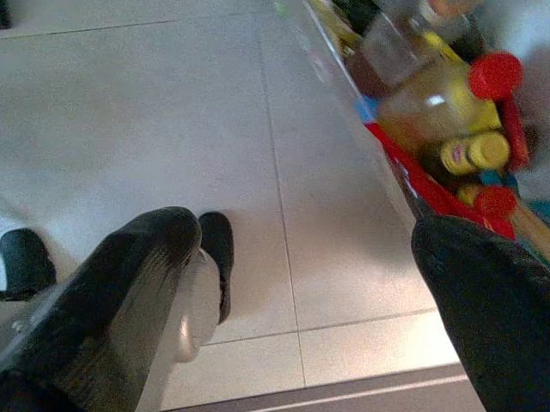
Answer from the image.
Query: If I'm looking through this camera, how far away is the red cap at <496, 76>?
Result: about 26.9 cm
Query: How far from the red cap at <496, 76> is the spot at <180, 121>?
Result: about 51.2 cm
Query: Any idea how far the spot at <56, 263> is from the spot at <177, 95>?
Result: about 37.5 cm
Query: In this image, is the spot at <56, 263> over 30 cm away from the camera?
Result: yes
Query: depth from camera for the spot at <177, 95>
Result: about 64.1 cm
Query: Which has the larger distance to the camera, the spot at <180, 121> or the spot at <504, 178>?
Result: the spot at <180, 121>
